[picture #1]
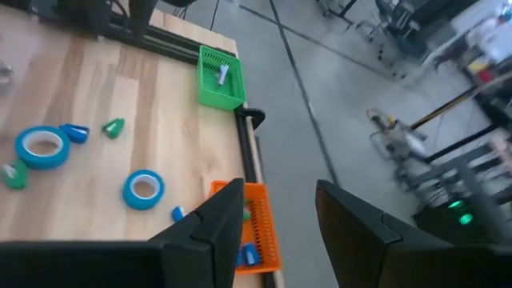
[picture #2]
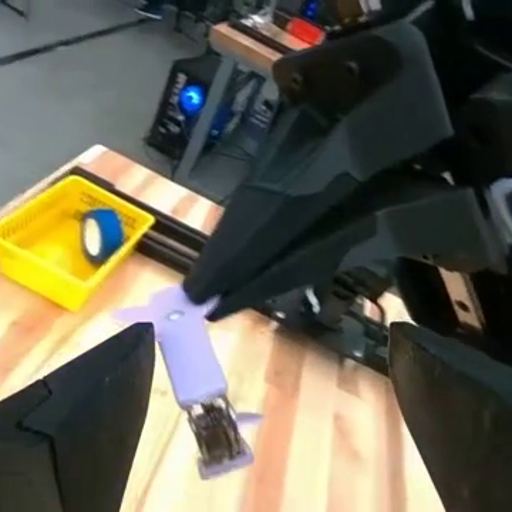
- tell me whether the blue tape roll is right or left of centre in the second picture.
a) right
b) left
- b) left
